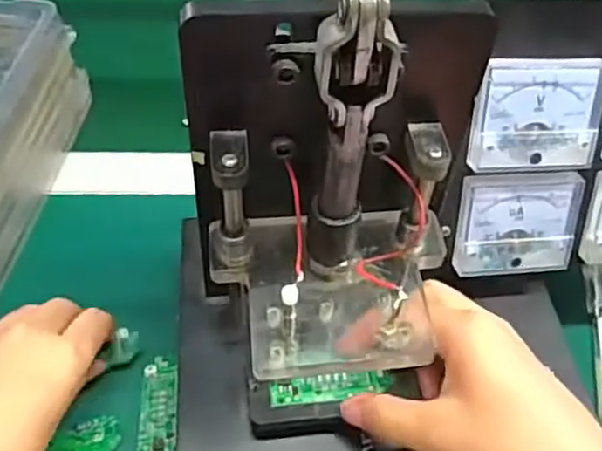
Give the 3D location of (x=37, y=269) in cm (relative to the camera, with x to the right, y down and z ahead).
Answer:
(-20.6, 3.2, 54.5)

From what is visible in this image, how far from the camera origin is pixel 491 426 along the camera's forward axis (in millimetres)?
269

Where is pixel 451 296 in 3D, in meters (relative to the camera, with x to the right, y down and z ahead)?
(0.076, 0.034, 0.330)

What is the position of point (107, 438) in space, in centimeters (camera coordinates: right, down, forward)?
(-10.5, 11.5, 38.6)

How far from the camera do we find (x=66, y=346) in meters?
0.335

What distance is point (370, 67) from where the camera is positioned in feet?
0.705

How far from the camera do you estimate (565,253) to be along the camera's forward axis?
1.191ft

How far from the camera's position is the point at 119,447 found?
1.260 ft

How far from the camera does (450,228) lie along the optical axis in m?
0.361

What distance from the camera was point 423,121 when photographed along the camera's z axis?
0.953 ft

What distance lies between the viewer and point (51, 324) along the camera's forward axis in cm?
35.2

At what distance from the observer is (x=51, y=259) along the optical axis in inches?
21.65

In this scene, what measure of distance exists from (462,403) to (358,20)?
166mm
